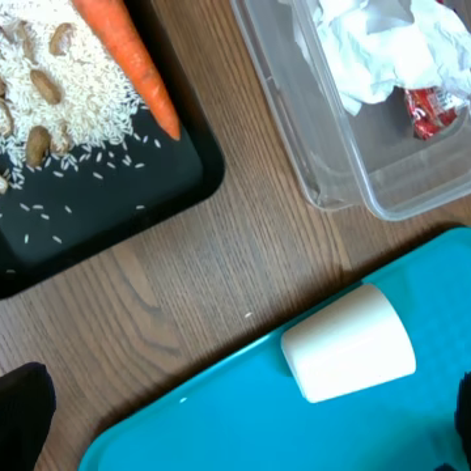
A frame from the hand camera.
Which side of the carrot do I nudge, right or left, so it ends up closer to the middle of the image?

Left.

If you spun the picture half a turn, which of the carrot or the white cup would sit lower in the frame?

The carrot.

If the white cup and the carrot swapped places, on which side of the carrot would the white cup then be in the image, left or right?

Left.

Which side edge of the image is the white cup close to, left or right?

Right.

